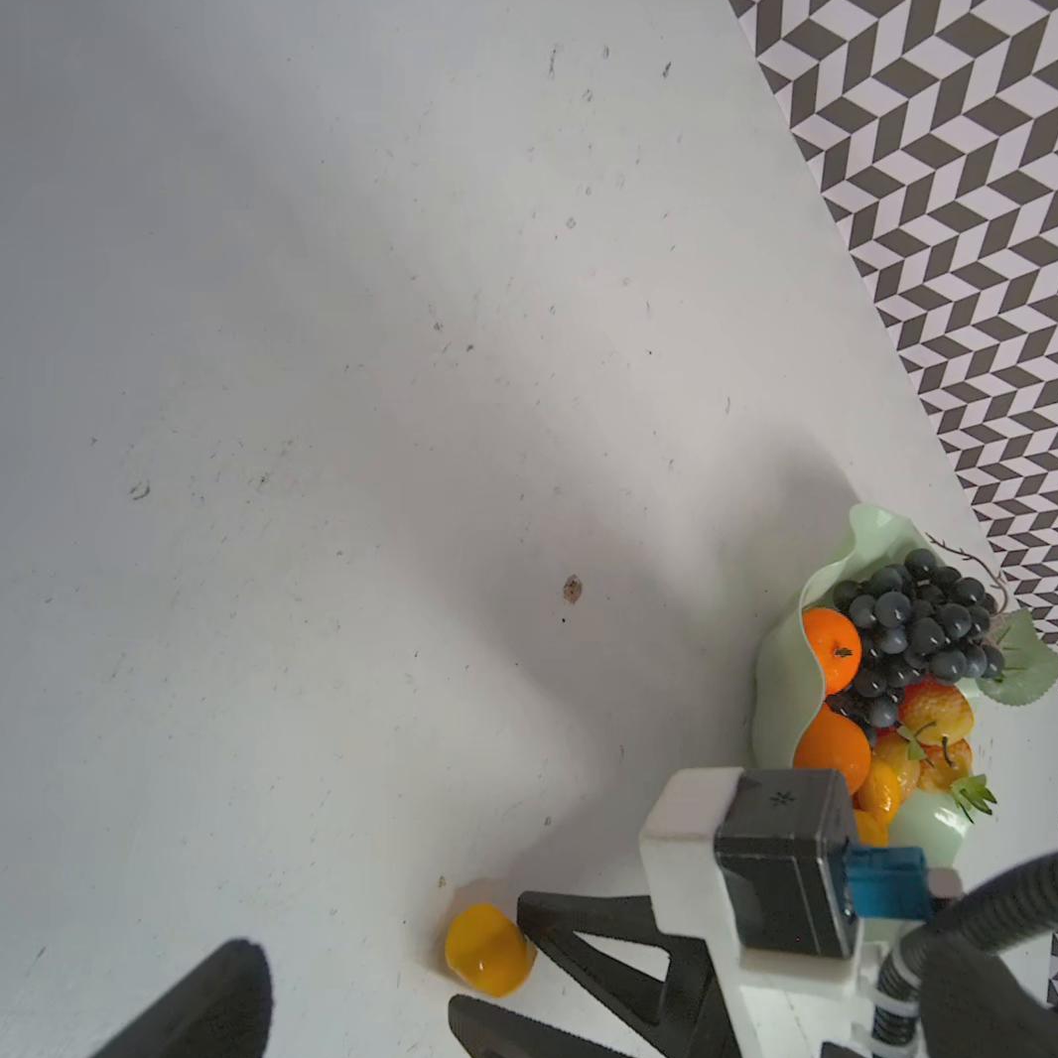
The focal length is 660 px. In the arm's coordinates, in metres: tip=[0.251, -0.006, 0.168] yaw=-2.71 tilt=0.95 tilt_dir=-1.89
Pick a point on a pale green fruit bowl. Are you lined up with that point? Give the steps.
Pale green fruit bowl: at (788, 653)
Where the gripper would land if it went straight down: (222, 814)
Error right in the image ≈ 0.244 m
Error up in the image ≈ 0.050 m
Image right, in the arm's axes = (cos(yaw), sin(yaw)) = (cos(-2.71), sin(-2.71)) = (-0.908, -0.418)
Image up, in the arm's axes = (-sin(yaw), cos(yaw)) = (0.418, -0.908)
Move = error right · image right + error up · image up = 0.244 · (-0.908, -0.418) + 0.050 · (0.418, -0.908) = (-0.201, -0.147) m
Goal = tip + move = (0.251, -0.006) + (-0.201, -0.147) = (0.050, -0.153) m
Distance to move = √((-0.201)² + (-0.147)²) = 0.249 m
Lined up (within 0.02 m)? 0.249 ≥ 0.02, so no
